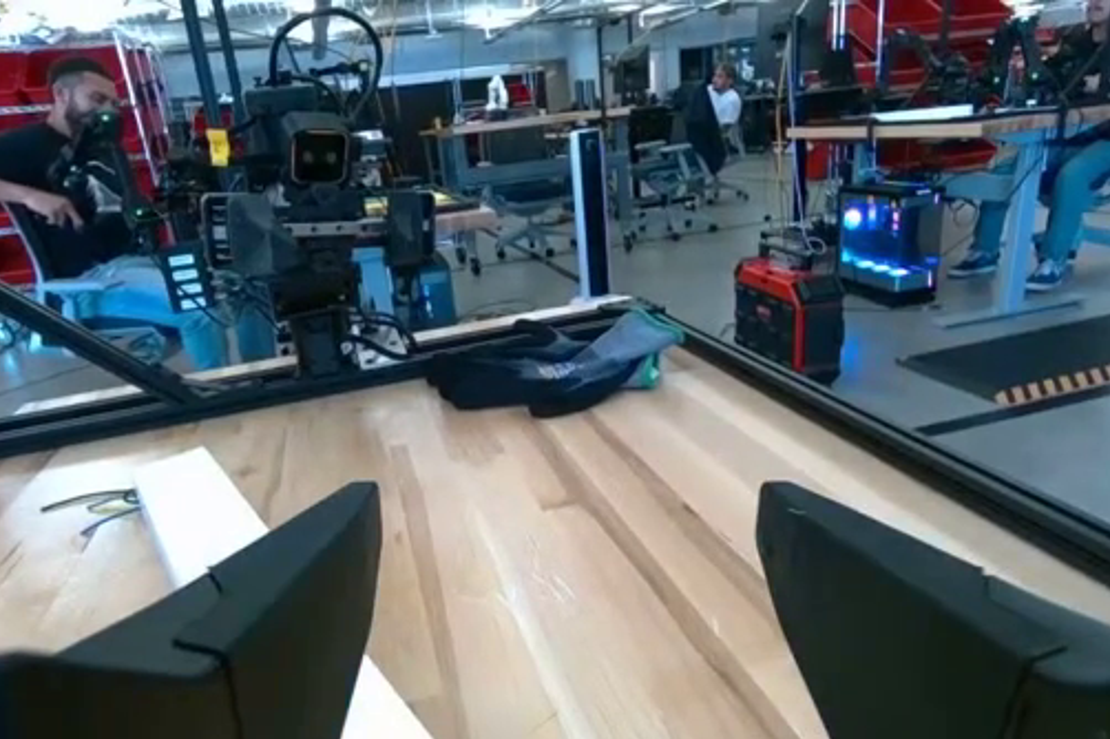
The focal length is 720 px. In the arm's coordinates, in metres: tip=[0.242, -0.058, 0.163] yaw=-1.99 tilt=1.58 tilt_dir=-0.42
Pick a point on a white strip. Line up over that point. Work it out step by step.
White strip: at (204, 501)
Where the gripper would land: below the image
Gap right in the image: about -0.230 m
Gap up in the image: about 0.312 m
Image right, in the arm's axes = (cos(yaw), sin(yaw)) = (cos(-1.99), sin(-1.99)) = (-0.407, -0.913)
Image up, in the arm's axes = (-sin(yaw), cos(yaw)) = (0.913, -0.407)
Move = gap right * image right + gap up * image up = -0.230 * (-0.407, -0.913) + 0.312 * (0.913, -0.407) = (0.378, 0.083) m
Target = tip + move = (0.242, -0.058) + (0.378, 0.083) = (0.620, 0.025) m
Distance to move = sqrt(0.378^2 + 0.083^2) = 0.387 m
Lined up before moving (within 0.02 m)? 0.387 >= 0.02, so no
